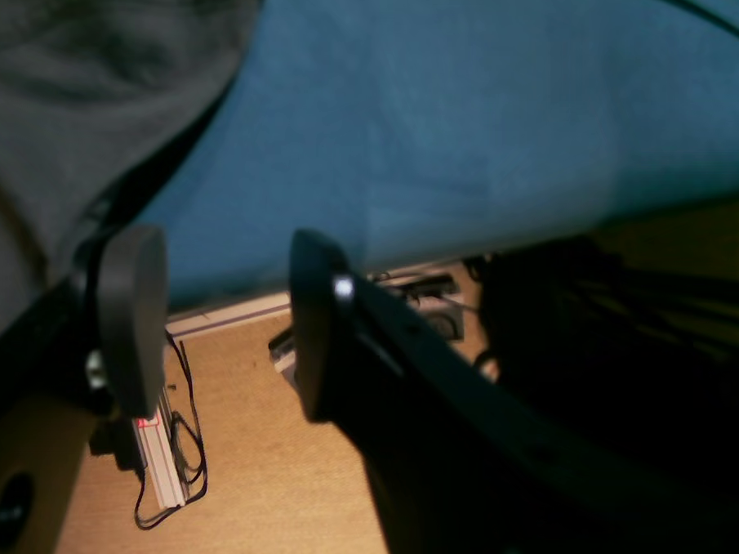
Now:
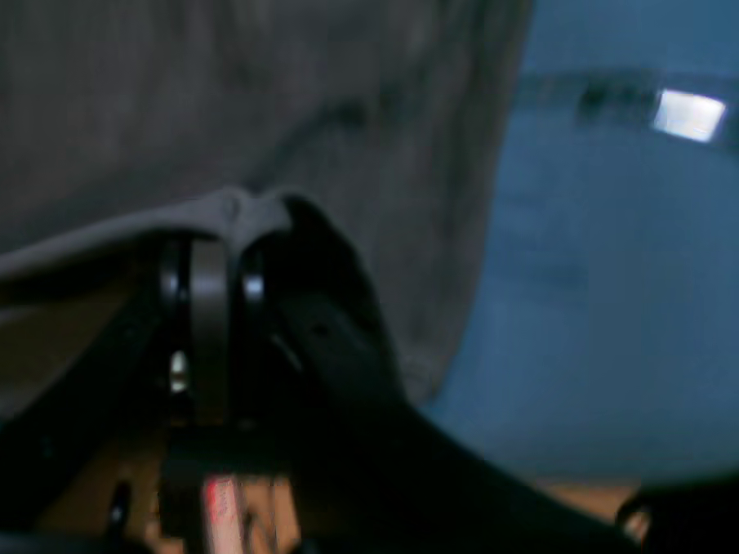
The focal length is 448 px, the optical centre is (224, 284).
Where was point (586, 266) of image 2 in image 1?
[382, 95]
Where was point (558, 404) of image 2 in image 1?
[363, 215]
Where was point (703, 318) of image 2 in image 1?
[466, 130]
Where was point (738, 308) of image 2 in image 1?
[490, 120]
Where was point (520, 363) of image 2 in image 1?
[334, 184]
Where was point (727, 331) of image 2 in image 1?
[482, 139]
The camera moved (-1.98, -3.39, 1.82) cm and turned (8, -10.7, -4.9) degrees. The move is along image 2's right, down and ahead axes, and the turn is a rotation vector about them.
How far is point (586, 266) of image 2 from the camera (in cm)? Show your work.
In image 1: (382, 95)
Lens distortion: small
With the camera's turn undone = (382, 95) rotated by (-8, 10.7, 4.9) degrees = (488, 170)
Shift in x = 488 - 586 = -98 px
Pixels from centre = 488 - 224 = 264 px
Depth = (focal length * move right - pixels from centre * move ahead) / shift = (448 * (-1.98) - 264 * 1.82) / (-98) = (-887.04 - 480.48) / (-98) = -1367.52 / (-98) = 14.0 cm
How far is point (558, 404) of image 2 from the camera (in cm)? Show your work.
In image 1: (363, 215)
Lens distortion: small
With the camera's turn undone = (363, 215) rotated by (-8, 10.7, 4.9) degrees = (463, 292)
Shift in y = 292 - 404 = -112 px
Pixels from centre = 292 - 284 = 8 px
Depth = (focal length * move down - pixels from centre * move ahead) / shift = (448 * (-3.39) - 8 * 1.82) / (-112) = (-1518.72 - 14.56) / (-112) = -1533.28 / (-112) = 13.7 cm
